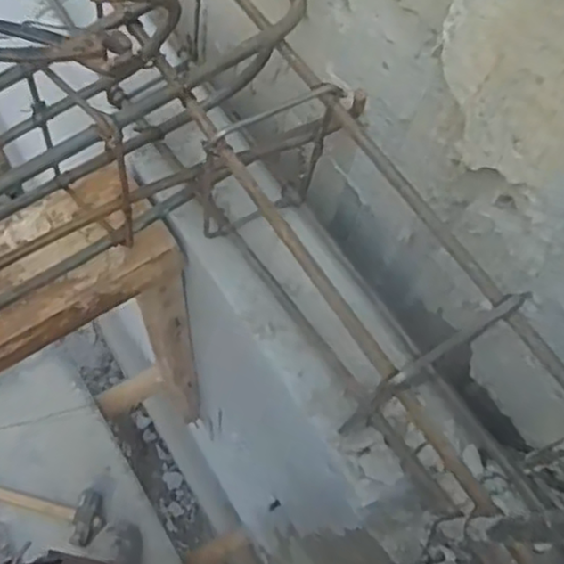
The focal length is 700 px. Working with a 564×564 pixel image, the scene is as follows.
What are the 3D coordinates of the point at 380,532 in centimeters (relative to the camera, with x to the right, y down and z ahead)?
(6.7, 17.9, 51.5)

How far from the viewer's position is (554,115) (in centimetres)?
36.6

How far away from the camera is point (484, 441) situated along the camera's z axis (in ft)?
1.66

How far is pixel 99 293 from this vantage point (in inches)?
21.46

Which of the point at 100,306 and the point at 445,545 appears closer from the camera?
the point at 445,545

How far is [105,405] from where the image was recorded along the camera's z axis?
1625mm

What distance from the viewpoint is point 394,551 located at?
506 mm

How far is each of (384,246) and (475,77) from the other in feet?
0.72

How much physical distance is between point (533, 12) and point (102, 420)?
141.0 centimetres

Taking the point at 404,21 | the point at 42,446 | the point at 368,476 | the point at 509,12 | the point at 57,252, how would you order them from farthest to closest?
the point at 42,446 → the point at 57,252 → the point at 368,476 → the point at 404,21 → the point at 509,12

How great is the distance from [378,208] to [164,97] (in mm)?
216

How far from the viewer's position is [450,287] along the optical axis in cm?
51.1

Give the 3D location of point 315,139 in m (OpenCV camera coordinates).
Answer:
(0.022, -0.101, 0.501)

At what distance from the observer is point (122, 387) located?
1.62 metres

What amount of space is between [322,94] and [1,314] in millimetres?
286

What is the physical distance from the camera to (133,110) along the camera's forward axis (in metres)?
0.42

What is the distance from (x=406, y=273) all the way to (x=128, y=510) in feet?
3.65

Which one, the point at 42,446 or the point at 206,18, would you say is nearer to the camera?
the point at 206,18

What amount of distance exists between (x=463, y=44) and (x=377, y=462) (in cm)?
27.0

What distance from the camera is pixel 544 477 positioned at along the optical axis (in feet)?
1.70

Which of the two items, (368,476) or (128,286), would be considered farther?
(128,286)

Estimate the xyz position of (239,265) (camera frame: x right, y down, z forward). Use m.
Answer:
(-0.035, -0.013, 0.552)

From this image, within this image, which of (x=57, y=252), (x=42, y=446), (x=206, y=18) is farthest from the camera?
(x=42, y=446)
